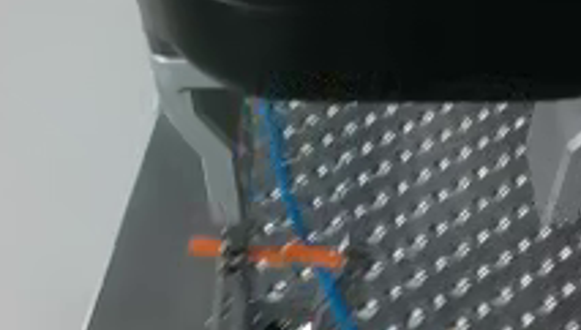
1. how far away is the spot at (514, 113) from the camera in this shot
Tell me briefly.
The distance between the lens and the spot at (514, 113) is 0.44 meters.
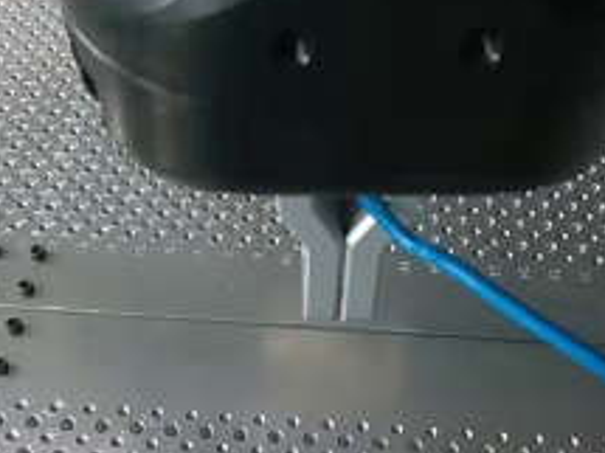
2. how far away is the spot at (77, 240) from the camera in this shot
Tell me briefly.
The distance between the lens and the spot at (77, 240) is 0.58 meters.
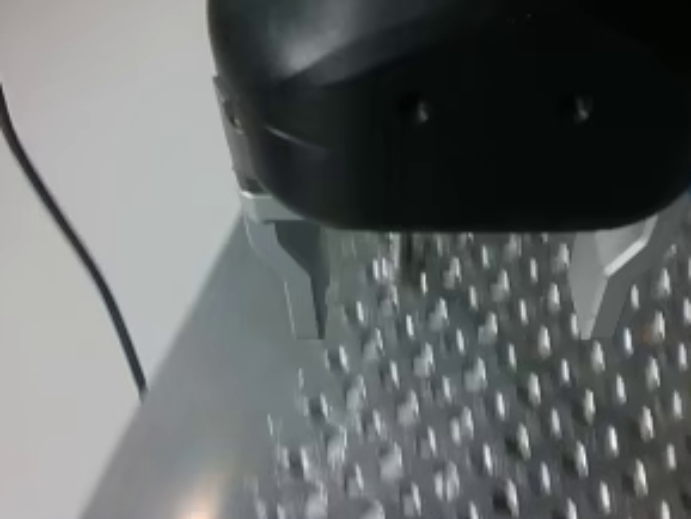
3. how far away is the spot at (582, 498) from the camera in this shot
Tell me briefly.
The distance between the lens and the spot at (582, 498) is 0.24 meters.
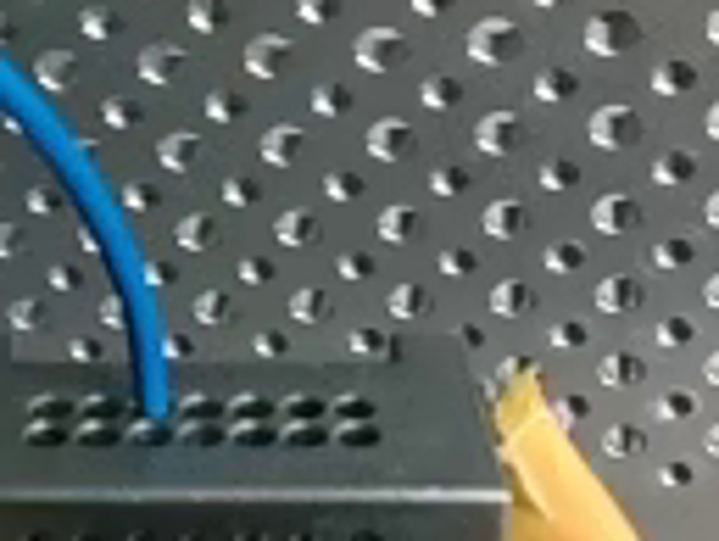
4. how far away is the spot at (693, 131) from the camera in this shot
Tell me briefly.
The distance between the lens and the spot at (693, 131) is 0.31 meters.
